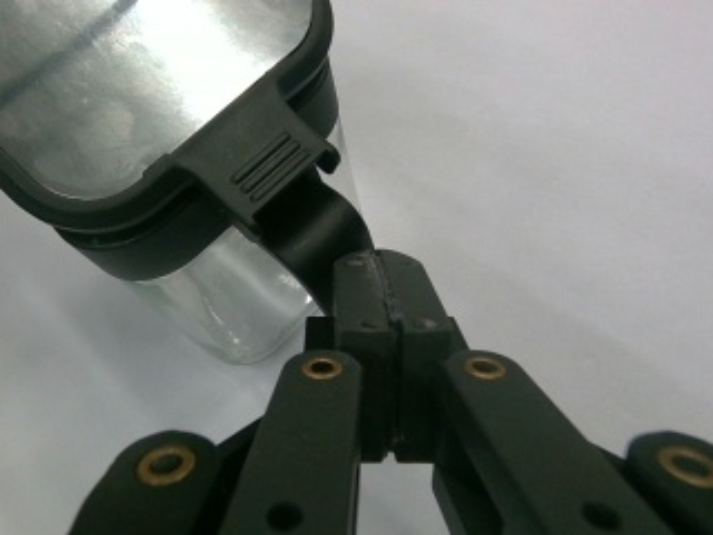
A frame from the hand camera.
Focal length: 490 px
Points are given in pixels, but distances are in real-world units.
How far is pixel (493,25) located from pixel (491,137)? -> The direct distance between pixel (493,25) and pixel (491,137) works out to 0.071 meters.
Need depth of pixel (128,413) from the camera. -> In this image, the depth of pixel (128,413) is roughly 0.163 meters.
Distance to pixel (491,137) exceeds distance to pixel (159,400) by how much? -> Pixel (491,137) is farther from the camera than pixel (159,400) by 0.032 meters.
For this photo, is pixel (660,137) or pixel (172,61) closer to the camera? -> In this photo, of pixel (660,137) and pixel (172,61), the one closer to the camera is pixel (172,61).
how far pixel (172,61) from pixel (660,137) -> The 3D distance between pixel (172,61) and pixel (660,137) comes to 0.170 meters.
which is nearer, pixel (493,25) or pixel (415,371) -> The nearer to the camera, of pixel (493,25) and pixel (415,371), is pixel (415,371).
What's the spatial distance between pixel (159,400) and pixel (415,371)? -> The distance separating pixel (159,400) and pixel (415,371) is roughly 0.120 meters.
